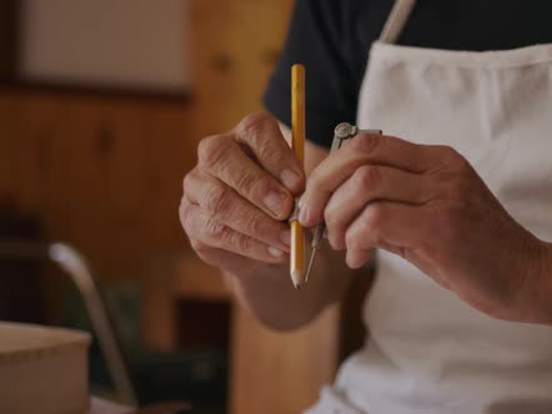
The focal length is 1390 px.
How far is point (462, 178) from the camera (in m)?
0.889
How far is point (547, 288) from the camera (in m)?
0.934
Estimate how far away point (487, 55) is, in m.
1.120
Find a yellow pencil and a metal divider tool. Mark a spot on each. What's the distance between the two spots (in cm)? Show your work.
Yellow pencil: pixel (300, 155), depth ≈ 100.3 cm
Metal divider tool: pixel (336, 144), depth ≈ 95.9 cm
Gap in the image plane ≈ 2.8 cm
Depth gap = 100.3 - 95.9 = 4.4 cm
Total distance = √(gap in the image plane² + depth gap²) = √(2.8² + 4.4²) = 5.2 cm
